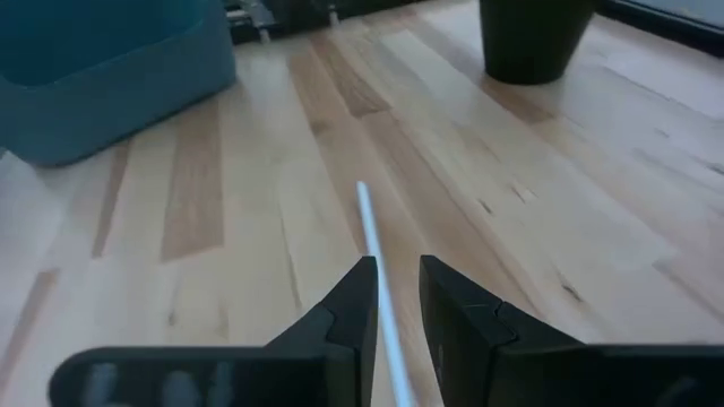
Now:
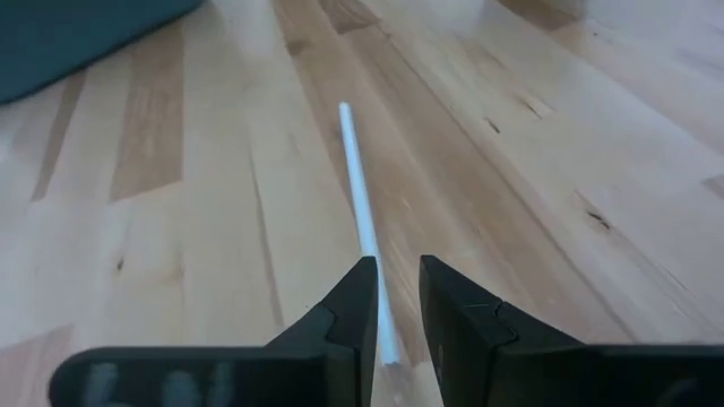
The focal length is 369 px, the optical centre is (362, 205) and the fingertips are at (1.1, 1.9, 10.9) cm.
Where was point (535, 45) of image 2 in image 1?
[520, 137]
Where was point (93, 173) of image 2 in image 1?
[144, 234]
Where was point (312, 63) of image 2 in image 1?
[333, 143]
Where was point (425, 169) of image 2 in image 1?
[430, 243]
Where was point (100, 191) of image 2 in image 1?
[151, 251]
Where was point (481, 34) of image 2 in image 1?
[475, 124]
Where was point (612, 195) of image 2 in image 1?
[583, 270]
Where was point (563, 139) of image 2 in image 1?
[544, 222]
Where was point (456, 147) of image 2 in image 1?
[455, 225]
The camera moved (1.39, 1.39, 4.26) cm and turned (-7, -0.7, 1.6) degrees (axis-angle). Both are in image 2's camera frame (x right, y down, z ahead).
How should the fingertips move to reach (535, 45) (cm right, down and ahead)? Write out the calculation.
Match in image 1: (520, 137)
Lens distortion: small
With the camera's turn undone = (520, 137) rotated by (7, 0.7, -1.6) degrees = (528, 84)
Parallax in y = 84 - 45 = 39 px
Pixels from centre = 84 - 205 = -121 px
Depth = (focal length * move down - pixels from centre * move ahead) / parallax = (369 * 1.39 - (-121) * 4.26) / 39 = (512.91 - (-515.46)) / 39 = 1028.37 / 39 = 26.4 cm
Right of the camera: about 12.5 cm
Down from the camera: about -11.6 cm
Offset = (right, down, depth) - fingertips = (12.5, -11.6, 26.4) - (1.1, 1.9, 10.9) = (11.4, -13.5, 15.5) cm
Would the fingertips close on that exact spot? no
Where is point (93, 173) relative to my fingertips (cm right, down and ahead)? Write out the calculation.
Match in image 1: (144, 234)
Lens distortion: small
With the camera's turn undone = (144, 234) rotated by (7, 0.7, -1.6) degrees = (151, 195)
Parallax in x = 151 - 93 = 58 px
Pixels from centre = 151 - 362 = -211 px
Depth = (focal length * move right - pixels from centre * move ahead) / parallax = (369 * 1.39 - (-211) * 4.26) / 58 = (512.91 - (-898.86)) / 58 = 1411.77 / 58 = 24.3 cm
Right of the camera: about -18.0 cm
Down from the camera: about -2.1 cm
Offset = (right, down, depth) - fingertips = (-18.0, -2.1, 24.3) - (1.1, 1.9, 10.9) = (-19.1, -4.0, 13.4) cm
Would the fingertips close on that exact spot? no
